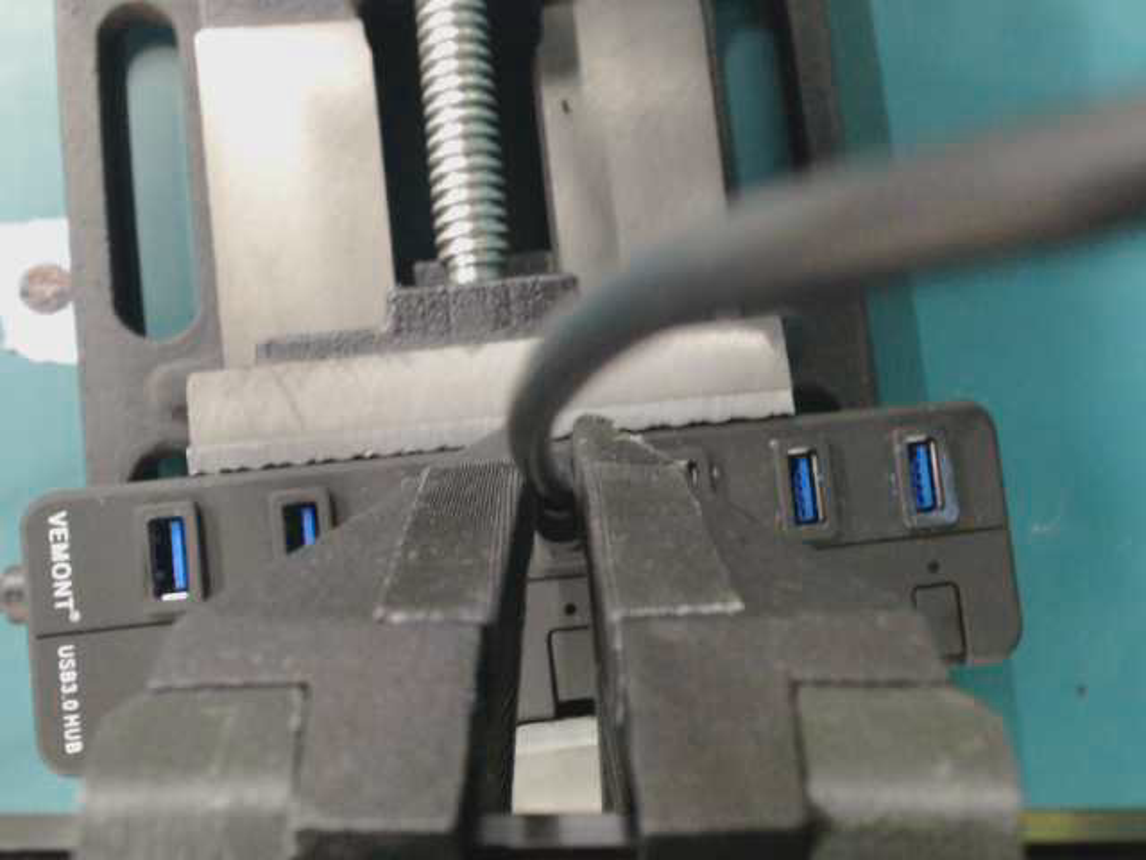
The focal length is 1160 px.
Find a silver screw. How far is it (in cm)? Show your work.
Position in the image: (459, 97)
Endpoints: (428, 143), (499, 137)
Apparent size = √((499 − 428)² + (143 − 137)²) = 71 px
Physical size ≈ 1.3 cm
Depth = focal length × physical size / apparent size = 1160 × 1.3 / 71 = 21.2 cm
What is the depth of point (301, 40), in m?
0.216
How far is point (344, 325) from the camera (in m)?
0.211
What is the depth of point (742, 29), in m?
0.255
